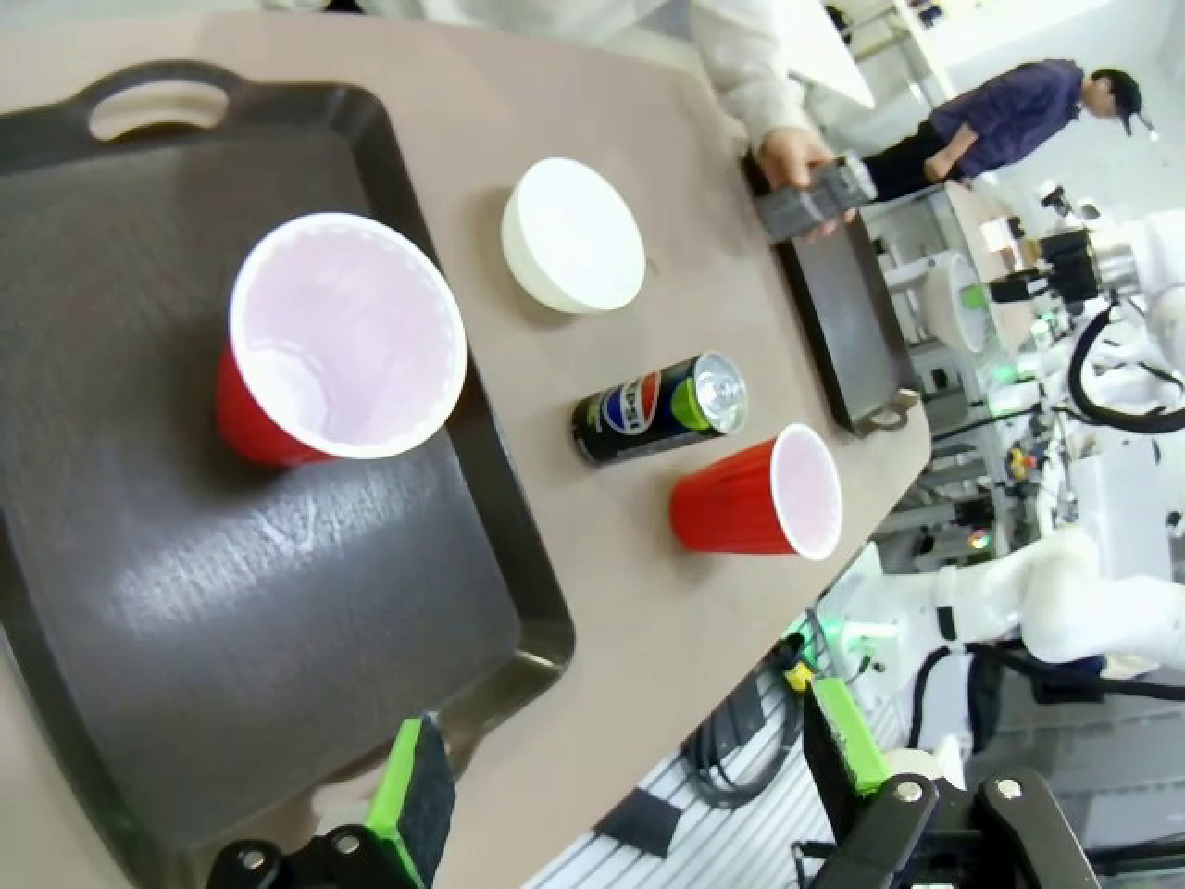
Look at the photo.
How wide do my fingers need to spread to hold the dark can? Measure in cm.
4.8 cm.
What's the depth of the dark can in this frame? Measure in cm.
40.8 cm.
